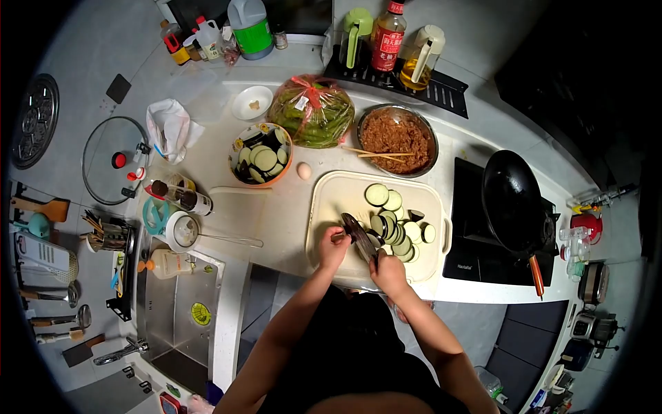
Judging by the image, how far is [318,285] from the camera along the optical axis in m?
0.454

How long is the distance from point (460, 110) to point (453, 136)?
0.910ft

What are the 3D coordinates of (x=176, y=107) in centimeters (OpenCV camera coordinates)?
(-58.0, -38.1, 56.9)

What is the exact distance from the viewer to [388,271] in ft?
1.368

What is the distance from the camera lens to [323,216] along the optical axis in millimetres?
623

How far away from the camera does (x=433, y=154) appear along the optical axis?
0.610 m

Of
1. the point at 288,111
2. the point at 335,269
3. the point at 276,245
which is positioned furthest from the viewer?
the point at 276,245

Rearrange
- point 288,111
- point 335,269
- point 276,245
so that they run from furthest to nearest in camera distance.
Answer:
point 276,245 > point 288,111 > point 335,269

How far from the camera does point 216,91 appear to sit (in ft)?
2.088

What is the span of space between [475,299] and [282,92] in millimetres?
967

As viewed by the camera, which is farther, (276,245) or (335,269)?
(276,245)

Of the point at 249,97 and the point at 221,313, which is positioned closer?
the point at 221,313

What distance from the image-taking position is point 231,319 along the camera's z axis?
0.577m

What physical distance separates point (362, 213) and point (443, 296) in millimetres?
390

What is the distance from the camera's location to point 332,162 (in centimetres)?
67.5

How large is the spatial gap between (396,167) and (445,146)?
25.4 centimetres

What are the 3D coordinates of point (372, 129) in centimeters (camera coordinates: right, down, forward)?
(13.6, -26.0, 65.4)

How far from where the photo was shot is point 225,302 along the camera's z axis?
1.932ft

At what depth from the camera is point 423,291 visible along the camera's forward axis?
0.574 meters

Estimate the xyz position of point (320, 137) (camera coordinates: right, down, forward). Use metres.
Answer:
(-0.030, -0.208, 0.602)

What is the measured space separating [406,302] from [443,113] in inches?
24.10

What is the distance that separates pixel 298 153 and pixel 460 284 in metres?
0.715
